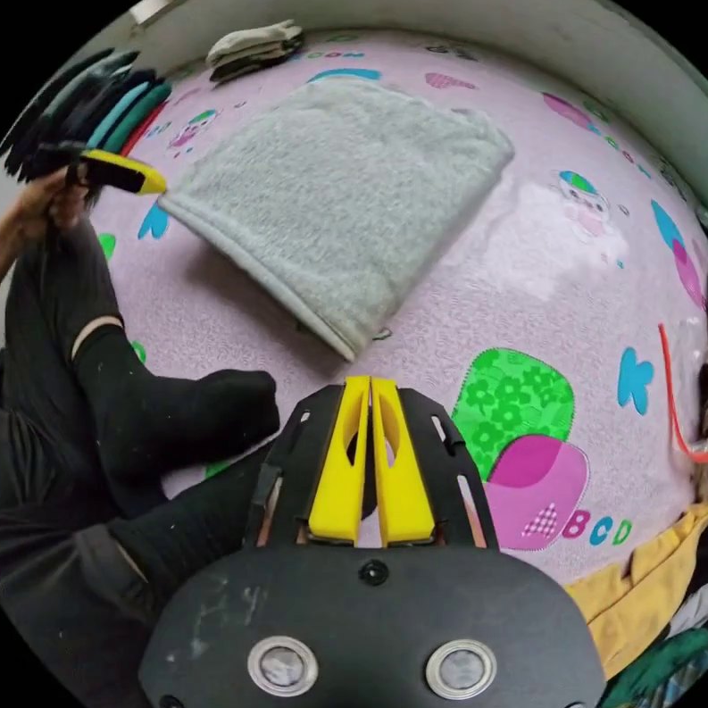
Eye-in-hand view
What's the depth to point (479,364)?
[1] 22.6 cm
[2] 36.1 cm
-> [1]
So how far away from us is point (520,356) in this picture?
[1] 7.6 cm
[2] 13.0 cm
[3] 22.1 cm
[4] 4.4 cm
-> [3]
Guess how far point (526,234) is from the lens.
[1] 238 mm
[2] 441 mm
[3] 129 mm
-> [1]
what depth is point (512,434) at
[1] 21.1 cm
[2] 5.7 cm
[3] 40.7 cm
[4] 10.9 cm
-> [1]
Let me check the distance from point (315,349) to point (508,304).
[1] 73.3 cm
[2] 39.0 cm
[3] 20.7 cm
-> [3]
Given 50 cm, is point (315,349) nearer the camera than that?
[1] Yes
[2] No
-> [1]
